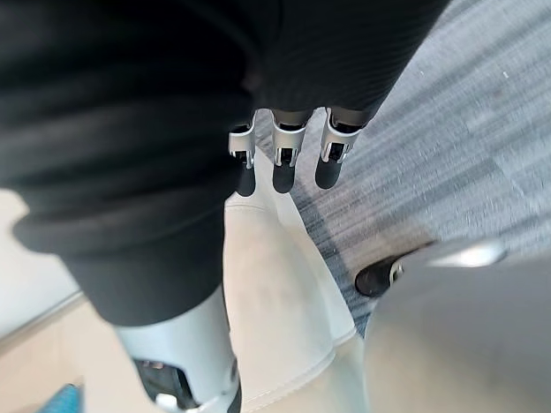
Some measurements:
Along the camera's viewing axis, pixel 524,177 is 48.5 cm out.
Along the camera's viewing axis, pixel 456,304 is 13.1 cm out.
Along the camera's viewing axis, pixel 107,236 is 5.0 cm out.
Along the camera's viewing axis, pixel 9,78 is 3.7 cm out.
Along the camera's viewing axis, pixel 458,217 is 51.3 cm out.
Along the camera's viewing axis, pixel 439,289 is 15.0 cm out.
